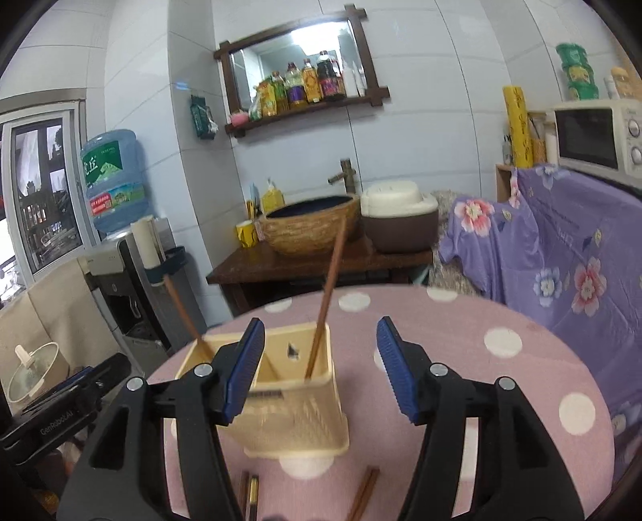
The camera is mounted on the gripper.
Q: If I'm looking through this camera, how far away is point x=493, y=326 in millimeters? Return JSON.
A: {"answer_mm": 342}
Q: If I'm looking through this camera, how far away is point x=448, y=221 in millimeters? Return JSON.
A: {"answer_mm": 701}
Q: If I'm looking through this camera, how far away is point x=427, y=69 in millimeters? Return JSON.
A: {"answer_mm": 798}
